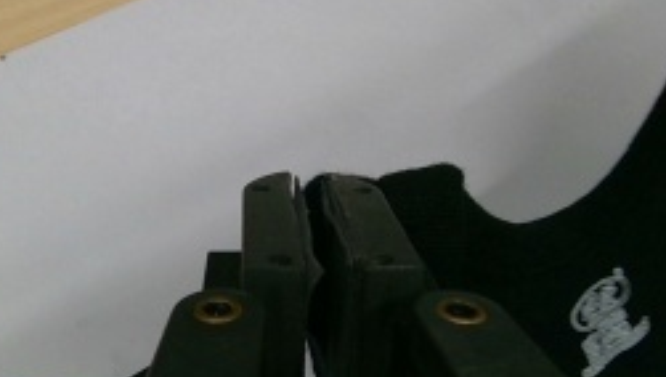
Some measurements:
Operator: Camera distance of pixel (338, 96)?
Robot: 25.6 centimeters.
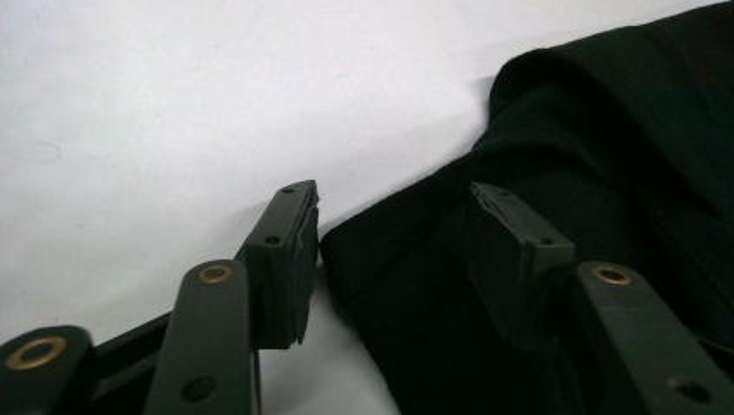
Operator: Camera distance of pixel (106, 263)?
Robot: 9.6 centimeters.
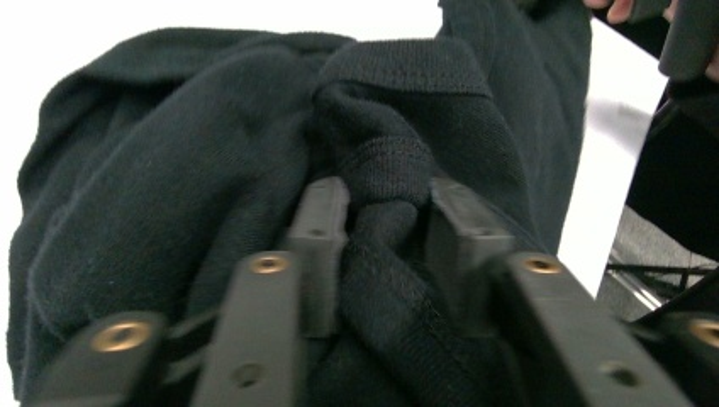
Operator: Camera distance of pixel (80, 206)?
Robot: 8.8 centimeters.
